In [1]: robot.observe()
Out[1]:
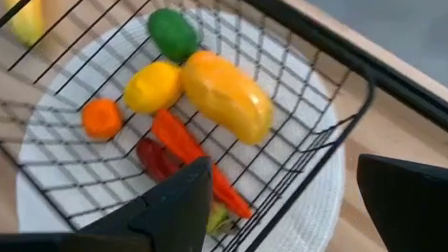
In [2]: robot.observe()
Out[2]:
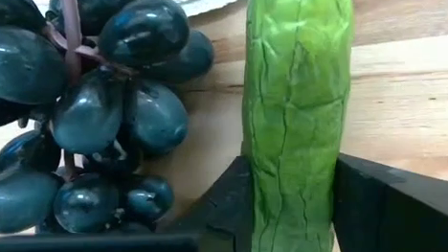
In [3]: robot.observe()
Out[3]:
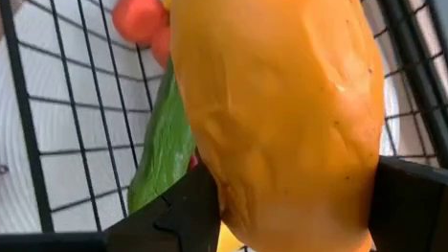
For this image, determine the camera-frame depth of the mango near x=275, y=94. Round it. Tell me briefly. Around 8 cm.
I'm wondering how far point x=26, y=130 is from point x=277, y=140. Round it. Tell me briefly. About 13 cm apart.
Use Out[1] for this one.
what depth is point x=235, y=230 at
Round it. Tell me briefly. Around 33 cm.
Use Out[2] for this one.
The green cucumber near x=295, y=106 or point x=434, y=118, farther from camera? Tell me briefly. It would be point x=434, y=118.
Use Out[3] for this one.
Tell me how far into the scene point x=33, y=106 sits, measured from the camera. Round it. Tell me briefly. I'd estimate 29 cm.
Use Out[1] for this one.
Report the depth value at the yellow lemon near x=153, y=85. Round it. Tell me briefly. It's roughly 33 cm from the lens.
